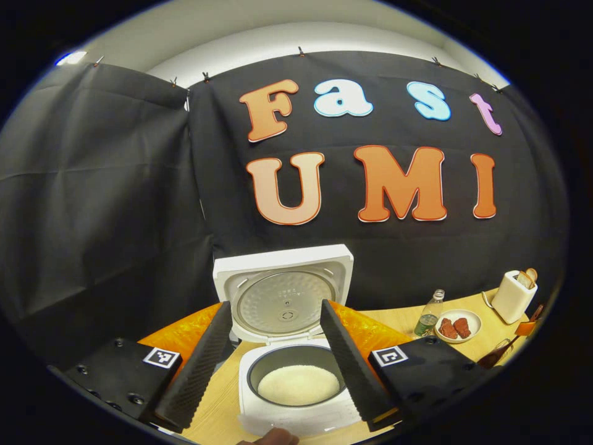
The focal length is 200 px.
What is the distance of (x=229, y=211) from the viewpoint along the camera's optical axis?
3.017 feet

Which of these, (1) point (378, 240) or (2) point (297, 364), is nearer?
(2) point (297, 364)

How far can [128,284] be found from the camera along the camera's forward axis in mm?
458

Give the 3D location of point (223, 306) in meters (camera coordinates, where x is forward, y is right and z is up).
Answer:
(0.130, -0.053, -0.073)

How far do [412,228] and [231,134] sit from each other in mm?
897

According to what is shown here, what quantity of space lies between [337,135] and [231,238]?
726mm

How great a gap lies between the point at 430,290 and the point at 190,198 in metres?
1.180

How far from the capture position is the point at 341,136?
654 millimetres

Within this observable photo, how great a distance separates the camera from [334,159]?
681 millimetres

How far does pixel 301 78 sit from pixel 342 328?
95.2 centimetres

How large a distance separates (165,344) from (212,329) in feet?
0.106

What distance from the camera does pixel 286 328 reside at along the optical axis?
366mm

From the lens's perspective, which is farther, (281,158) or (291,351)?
(281,158)

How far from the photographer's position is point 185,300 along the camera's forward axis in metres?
0.723

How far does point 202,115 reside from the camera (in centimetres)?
82.9

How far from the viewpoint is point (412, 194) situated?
1.991 ft

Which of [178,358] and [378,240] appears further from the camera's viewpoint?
[378,240]

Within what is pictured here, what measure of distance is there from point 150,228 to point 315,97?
0.882 m

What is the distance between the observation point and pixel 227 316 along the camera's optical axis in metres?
0.128

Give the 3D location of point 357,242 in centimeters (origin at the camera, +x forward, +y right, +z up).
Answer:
(71.2, 23.1, -8.4)

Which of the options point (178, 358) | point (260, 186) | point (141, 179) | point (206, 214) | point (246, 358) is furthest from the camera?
point (206, 214)

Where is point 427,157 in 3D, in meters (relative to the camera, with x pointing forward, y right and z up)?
(0.560, 0.476, 0.261)

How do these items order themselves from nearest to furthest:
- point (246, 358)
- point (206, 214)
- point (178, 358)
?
point (178, 358) < point (246, 358) < point (206, 214)
